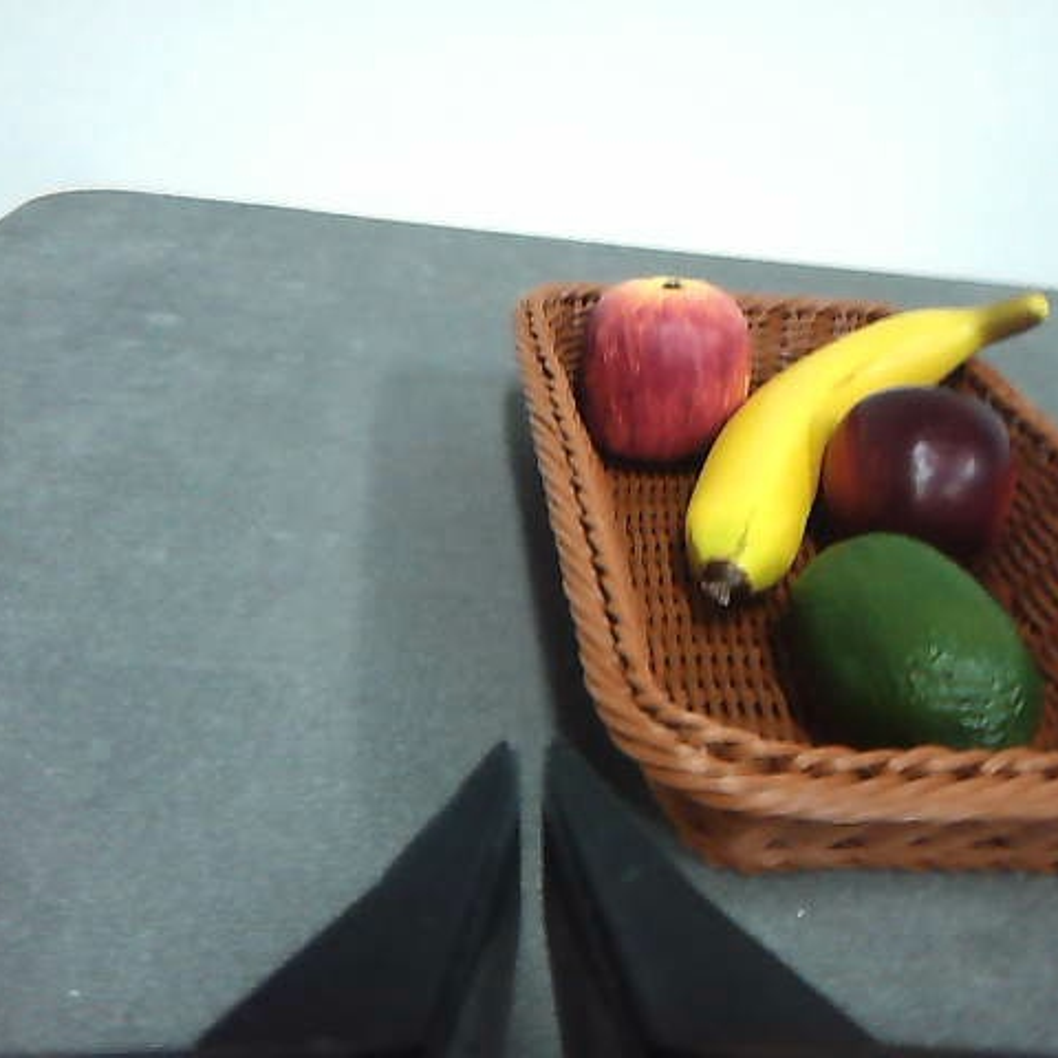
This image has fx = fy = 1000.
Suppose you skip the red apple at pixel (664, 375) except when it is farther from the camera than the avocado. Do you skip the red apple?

no

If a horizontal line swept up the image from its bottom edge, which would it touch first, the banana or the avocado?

the avocado

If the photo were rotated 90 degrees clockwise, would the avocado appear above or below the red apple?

below

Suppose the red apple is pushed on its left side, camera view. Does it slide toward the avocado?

yes

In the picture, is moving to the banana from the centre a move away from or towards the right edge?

towards

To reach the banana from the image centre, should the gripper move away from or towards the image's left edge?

away from

